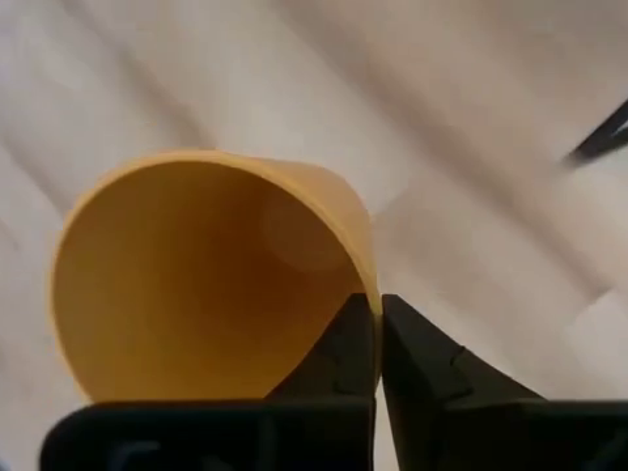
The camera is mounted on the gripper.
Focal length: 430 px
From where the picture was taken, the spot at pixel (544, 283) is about 30.1 cm away.
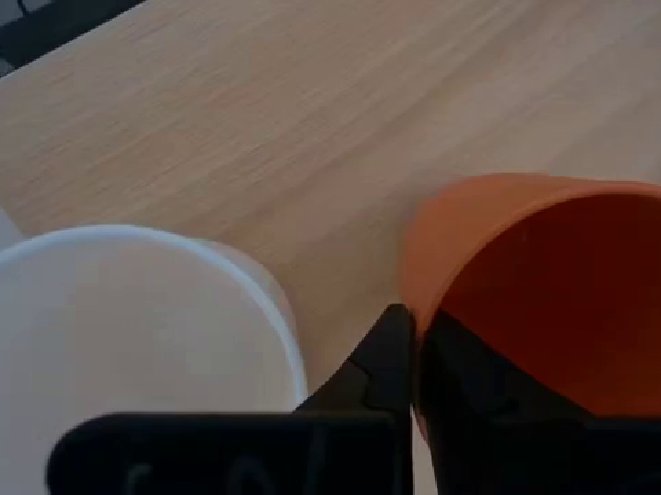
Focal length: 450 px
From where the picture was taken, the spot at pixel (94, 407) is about 10.6 cm away.
